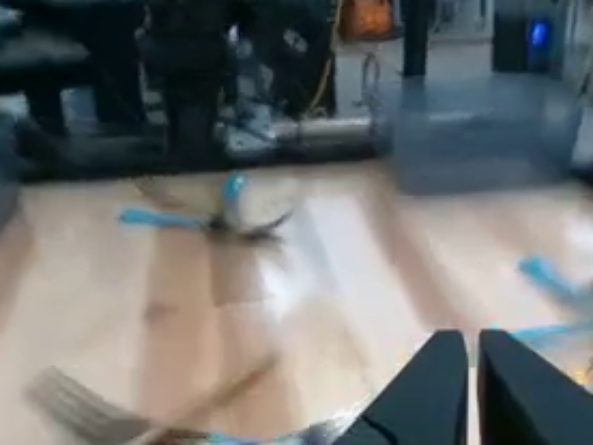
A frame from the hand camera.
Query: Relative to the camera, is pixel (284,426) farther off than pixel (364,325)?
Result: no
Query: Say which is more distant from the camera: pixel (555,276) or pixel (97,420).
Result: pixel (555,276)
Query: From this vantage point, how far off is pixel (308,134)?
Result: 802 millimetres
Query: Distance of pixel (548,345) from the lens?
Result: 401 millimetres
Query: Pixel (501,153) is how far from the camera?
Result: 650 millimetres
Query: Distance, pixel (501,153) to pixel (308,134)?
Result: 238 millimetres
